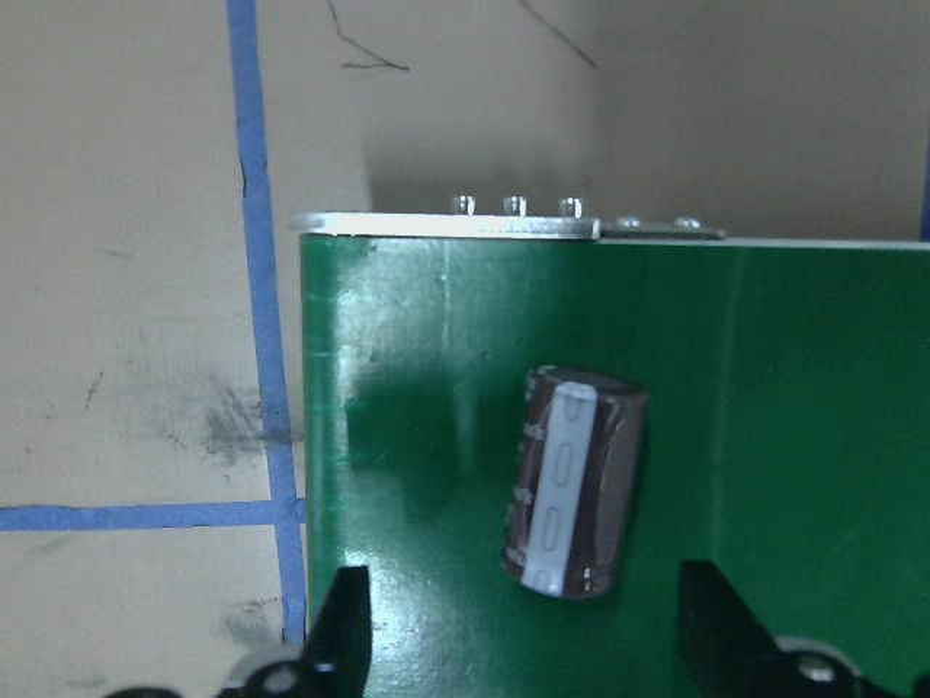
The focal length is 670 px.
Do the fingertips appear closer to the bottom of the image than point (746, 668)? no
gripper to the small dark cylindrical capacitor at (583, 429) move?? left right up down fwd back right by 1.8cm, then up by 3.5cm, then forward by 2.0cm
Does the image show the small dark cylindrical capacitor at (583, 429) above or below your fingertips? above
